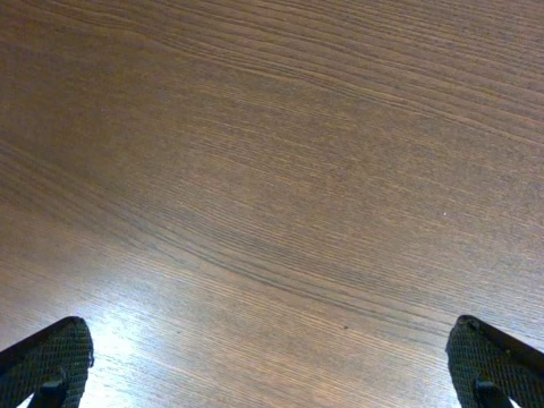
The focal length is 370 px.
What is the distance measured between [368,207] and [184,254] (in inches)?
6.37

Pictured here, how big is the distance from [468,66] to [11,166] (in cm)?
40.1

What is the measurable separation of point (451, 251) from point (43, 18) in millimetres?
395

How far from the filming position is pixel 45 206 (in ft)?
1.128

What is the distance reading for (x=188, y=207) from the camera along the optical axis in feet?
1.040

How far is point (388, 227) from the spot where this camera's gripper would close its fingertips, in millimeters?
213

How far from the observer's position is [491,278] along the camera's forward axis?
277mm

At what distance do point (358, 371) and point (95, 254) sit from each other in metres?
0.255

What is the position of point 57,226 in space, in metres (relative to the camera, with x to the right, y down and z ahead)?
(-0.201, 0.021, 0.344)

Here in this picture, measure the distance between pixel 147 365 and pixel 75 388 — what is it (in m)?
0.285

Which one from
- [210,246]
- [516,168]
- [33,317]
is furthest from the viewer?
[33,317]

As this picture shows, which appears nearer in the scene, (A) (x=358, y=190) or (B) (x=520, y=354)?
(B) (x=520, y=354)

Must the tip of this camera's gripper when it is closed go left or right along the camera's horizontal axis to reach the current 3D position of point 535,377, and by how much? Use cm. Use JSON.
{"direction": "right", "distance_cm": 4.8}

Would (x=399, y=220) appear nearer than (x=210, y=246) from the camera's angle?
Yes

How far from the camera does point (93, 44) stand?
1.035 feet

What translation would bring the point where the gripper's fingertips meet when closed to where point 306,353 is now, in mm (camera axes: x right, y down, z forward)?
(30, 93, 217)

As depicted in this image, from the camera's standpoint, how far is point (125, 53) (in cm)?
31.1

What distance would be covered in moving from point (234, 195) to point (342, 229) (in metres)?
0.093

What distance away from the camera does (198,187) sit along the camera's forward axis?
1.026ft

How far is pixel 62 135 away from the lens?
332 mm

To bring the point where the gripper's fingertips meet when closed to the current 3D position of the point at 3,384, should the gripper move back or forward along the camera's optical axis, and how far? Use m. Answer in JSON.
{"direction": "back", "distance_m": 0.029}

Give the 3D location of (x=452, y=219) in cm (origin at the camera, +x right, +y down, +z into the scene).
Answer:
(13.7, 1.2, 27.7)

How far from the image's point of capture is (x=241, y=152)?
302mm

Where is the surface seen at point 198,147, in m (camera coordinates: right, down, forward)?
(-0.061, -0.047, 0.309)

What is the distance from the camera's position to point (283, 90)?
0.290m

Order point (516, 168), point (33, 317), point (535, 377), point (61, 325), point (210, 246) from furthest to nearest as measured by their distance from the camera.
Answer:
1. point (33, 317)
2. point (210, 246)
3. point (516, 168)
4. point (61, 325)
5. point (535, 377)
